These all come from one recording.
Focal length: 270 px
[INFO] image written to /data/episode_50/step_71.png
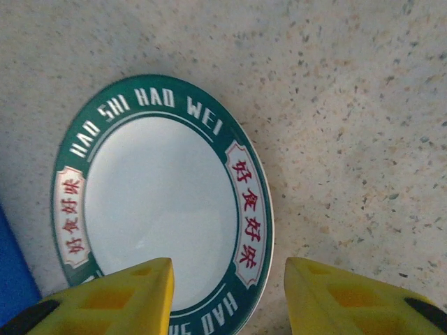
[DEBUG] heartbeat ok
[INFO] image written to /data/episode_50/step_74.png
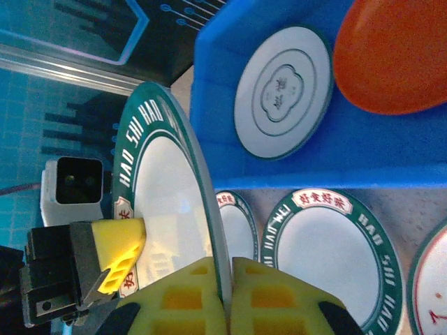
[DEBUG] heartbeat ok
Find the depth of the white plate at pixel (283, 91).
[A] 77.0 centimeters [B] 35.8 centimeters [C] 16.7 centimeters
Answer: B
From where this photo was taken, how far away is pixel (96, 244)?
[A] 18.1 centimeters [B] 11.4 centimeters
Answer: A
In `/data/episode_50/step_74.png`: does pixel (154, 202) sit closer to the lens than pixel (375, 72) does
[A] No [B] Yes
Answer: B
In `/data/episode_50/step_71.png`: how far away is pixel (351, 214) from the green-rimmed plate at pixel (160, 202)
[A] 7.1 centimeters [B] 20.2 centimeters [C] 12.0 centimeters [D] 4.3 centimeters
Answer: C
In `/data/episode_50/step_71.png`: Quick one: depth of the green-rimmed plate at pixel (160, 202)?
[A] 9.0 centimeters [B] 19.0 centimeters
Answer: B
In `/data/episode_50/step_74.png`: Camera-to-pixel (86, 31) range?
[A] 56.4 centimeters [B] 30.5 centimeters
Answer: A
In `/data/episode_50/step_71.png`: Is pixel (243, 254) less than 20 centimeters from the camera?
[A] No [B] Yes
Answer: B
